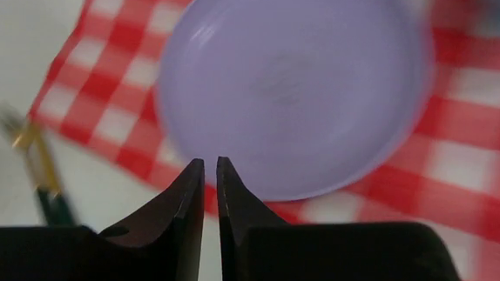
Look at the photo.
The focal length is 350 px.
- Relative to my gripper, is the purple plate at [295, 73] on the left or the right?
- right
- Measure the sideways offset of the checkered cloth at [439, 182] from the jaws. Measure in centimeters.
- right by 14.0cm
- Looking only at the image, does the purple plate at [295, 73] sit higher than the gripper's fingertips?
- yes
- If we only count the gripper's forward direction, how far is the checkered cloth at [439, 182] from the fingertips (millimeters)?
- about 26mm
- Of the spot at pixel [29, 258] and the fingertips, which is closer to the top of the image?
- the fingertips
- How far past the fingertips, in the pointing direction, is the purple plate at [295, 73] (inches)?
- about 4.7in
